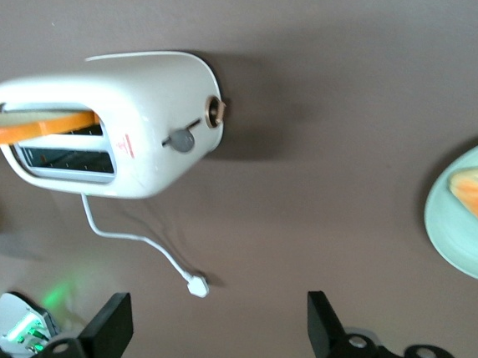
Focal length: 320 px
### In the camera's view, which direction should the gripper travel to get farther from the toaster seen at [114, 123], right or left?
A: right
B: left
A

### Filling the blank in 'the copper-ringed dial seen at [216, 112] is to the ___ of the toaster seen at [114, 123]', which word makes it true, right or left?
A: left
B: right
B

